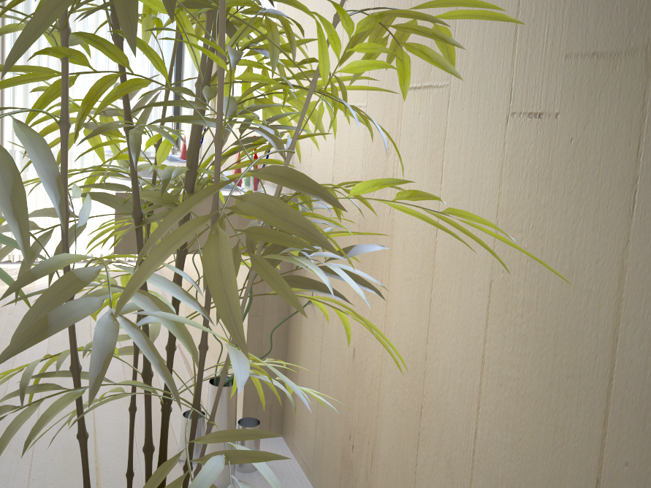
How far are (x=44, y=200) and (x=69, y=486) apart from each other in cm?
267

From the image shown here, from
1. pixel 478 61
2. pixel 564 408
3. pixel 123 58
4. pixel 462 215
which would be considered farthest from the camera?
pixel 478 61

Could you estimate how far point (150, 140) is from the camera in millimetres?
801

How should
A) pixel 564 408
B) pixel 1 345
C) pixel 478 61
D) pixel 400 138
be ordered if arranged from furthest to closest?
1. pixel 1 345
2. pixel 400 138
3. pixel 478 61
4. pixel 564 408

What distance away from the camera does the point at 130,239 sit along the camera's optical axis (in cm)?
183

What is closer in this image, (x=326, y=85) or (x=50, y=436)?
(x=326, y=85)

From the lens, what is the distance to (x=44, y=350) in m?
2.71

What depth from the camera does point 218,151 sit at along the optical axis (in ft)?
2.22

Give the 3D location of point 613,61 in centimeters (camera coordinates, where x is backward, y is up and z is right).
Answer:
(-80, 23, 36)

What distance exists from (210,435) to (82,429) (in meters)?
0.16

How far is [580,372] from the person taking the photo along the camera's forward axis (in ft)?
2.85

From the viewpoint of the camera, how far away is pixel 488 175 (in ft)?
3.46

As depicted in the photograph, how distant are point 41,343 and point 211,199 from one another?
1.36 meters

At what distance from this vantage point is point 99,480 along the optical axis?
1.81m

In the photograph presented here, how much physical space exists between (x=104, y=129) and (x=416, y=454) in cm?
91

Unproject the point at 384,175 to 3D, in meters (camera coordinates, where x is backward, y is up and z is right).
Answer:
(-1.41, 0.15, 0.13)

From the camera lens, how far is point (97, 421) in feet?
7.01

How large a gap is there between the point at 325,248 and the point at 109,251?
4.08m

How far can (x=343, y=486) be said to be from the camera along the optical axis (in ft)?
5.38

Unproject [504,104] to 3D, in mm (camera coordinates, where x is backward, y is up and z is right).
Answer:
(-1011, 221, 283)

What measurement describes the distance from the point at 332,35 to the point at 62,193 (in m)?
0.29

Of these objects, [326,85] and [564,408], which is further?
[564,408]

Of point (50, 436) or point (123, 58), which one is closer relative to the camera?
point (123, 58)
